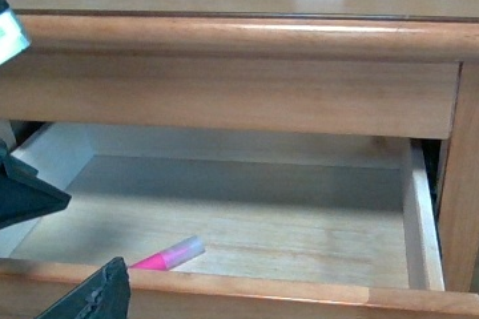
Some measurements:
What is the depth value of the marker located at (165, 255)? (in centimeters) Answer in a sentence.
From the lens, the marker located at (165, 255) is about 42.5 centimetres away.
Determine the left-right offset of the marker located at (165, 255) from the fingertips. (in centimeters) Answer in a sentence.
Laterally, the marker located at (165, 255) lies away from the gripper tips by 11.1 centimetres left.
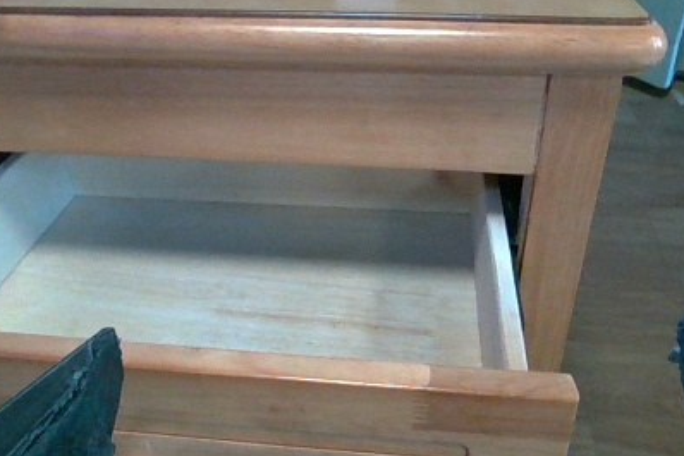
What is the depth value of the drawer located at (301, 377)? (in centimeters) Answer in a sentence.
From the lens, the drawer located at (301, 377) is about 26.4 centimetres away.
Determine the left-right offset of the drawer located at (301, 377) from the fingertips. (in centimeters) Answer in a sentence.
Laterally, the drawer located at (301, 377) lies away from the gripper tips by 2.1 centimetres left.
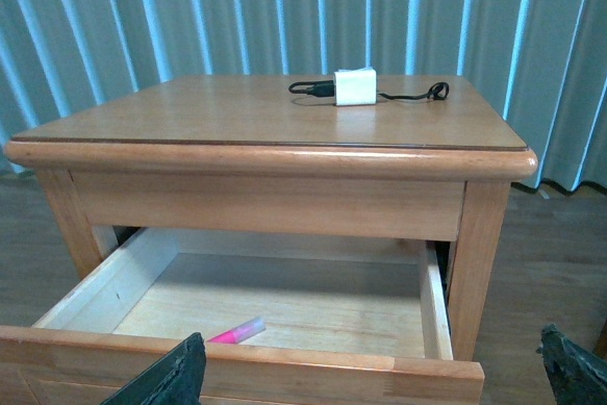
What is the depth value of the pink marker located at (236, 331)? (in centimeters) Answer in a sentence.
From the lens, the pink marker located at (236, 331) is about 43.6 centimetres away.
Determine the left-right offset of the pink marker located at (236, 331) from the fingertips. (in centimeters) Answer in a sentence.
Laterally, the pink marker located at (236, 331) lies away from the gripper tips by 11.1 centimetres left.
